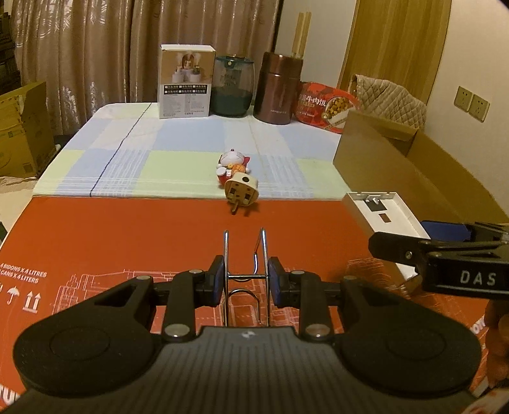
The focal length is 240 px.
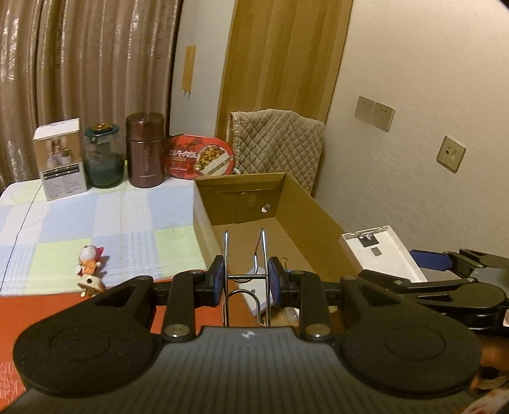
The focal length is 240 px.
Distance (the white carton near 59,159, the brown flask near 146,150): 9.5 inches
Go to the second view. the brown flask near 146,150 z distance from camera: 22.3 inches
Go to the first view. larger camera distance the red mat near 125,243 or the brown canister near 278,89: the brown canister
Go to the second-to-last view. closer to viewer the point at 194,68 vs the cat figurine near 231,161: the cat figurine near 231,161
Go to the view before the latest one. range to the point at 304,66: 36.3 inches
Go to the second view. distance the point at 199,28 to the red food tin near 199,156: 25.3 inches
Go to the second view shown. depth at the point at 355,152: 35.1 inches
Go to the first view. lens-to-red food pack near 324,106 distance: 25.0 inches
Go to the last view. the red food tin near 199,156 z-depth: 26.3 inches
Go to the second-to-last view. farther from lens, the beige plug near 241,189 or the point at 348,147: the point at 348,147
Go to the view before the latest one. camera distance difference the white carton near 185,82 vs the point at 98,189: 7.4 inches
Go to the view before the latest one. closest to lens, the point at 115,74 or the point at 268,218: the point at 268,218
